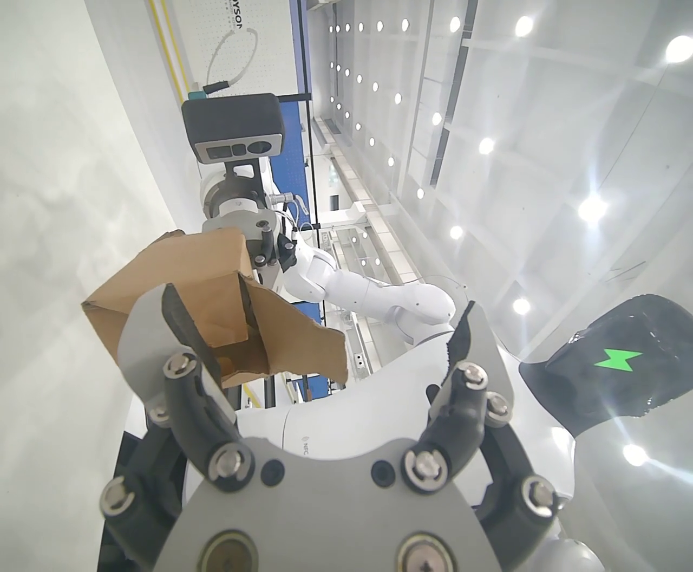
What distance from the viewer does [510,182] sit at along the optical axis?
12.393 ft

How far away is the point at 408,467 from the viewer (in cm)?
5.3

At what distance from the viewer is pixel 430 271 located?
18.084 ft

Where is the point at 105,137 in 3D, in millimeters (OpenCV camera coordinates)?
(-343, -233, 367)

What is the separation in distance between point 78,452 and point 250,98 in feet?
1.277

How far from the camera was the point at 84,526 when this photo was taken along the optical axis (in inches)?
9.36

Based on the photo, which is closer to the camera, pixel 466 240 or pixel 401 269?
pixel 466 240

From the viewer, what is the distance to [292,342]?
0.141 m

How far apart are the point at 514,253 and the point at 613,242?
123.9cm

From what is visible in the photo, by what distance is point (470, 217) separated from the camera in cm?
453.3

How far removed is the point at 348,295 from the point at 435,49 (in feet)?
19.395

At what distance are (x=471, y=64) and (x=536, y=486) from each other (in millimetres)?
5618

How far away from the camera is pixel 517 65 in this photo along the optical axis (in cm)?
323.3

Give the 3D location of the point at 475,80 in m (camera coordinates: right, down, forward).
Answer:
(2.263, -3.287, 3.835)

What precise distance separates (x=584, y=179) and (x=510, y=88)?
1.662 meters

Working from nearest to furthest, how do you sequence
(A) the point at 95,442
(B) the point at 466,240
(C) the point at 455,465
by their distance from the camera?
(C) the point at 455,465 < (A) the point at 95,442 < (B) the point at 466,240

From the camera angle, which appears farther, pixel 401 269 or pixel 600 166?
pixel 401 269

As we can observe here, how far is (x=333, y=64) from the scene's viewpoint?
21.152 ft

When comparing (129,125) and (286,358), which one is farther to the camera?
(129,125)

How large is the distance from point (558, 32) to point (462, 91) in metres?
1.521

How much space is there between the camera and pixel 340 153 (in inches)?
283.11

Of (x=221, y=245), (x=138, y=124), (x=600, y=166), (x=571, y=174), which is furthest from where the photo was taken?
(x=571, y=174)

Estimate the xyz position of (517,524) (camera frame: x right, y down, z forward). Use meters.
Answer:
(0.042, 0.052, 0.053)
